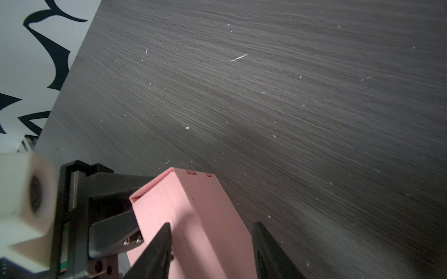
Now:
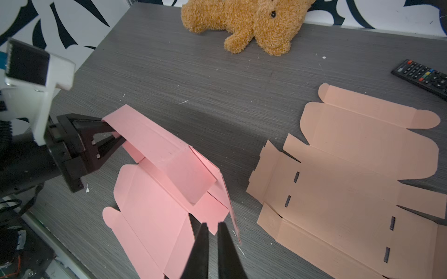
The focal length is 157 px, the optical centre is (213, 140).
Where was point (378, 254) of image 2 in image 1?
out of view
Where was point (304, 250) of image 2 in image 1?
out of view
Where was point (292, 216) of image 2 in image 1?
out of view
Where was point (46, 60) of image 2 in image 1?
moved
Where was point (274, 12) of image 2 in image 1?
out of view
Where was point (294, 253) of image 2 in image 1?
out of view
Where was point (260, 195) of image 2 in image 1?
out of view
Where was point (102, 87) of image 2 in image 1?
[120, 40]
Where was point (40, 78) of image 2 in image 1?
moved
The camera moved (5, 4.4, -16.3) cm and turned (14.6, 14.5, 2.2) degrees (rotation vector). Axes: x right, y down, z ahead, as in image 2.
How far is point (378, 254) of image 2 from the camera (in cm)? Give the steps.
Same point in image 1: out of view, so can't triangulate
Depth by eye ≈ 23.0 cm
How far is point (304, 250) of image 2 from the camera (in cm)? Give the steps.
Same point in image 1: out of view, so can't triangulate
Depth by eye ≈ 24.7 cm
